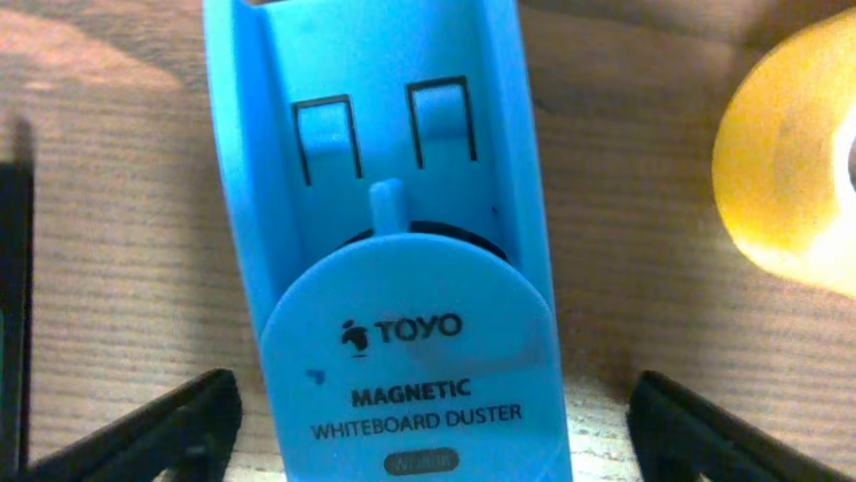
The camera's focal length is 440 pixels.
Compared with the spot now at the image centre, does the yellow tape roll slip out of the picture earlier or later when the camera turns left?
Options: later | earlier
earlier

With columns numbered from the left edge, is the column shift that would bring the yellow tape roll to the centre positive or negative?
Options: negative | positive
negative

